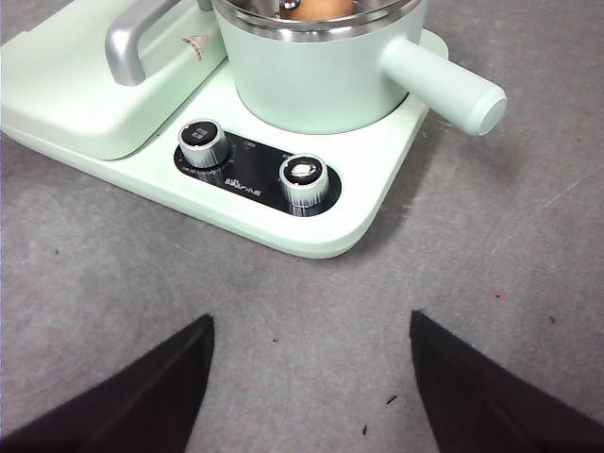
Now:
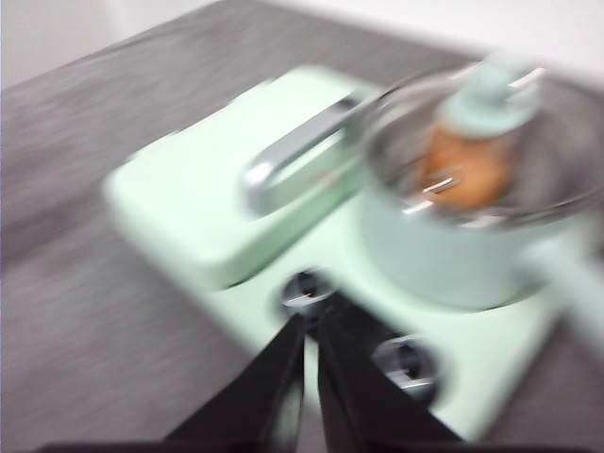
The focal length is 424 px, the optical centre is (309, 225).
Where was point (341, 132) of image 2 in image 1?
out of view
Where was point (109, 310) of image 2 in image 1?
[11, 217]
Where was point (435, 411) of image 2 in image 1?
[322, 212]
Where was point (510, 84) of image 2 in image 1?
out of view
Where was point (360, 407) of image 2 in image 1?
on the gripper
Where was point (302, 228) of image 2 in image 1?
[185, 96]
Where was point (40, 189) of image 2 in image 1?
out of view
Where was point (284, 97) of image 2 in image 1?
out of view
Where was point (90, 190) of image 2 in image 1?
out of view
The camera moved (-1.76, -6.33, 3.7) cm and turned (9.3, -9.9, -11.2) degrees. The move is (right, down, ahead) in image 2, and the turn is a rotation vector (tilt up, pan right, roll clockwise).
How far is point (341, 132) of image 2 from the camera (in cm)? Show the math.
Match in image 1: out of view, so can't triangulate
Depth ≈ 37.0 cm
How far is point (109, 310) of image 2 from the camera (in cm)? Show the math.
Match in image 1: (11, 217)
Lens distortion: small
Corrected for the turn = (11, 217) rotated by (-9.3, 9.9, 11.2) degrees = (109, 238)
Shift in y = 238 - 310 = -72 px
Pixels from centre = 238 - 225 = 13 px
Depth = (focal length * move down - pixels from centre * move ahead) / shift = (424 * (-6.33) - 13 * 3.7) / (-72) = (-2683.92 - 48.1) / (-72) = -2732.02 / (-72) = 37.9 cm
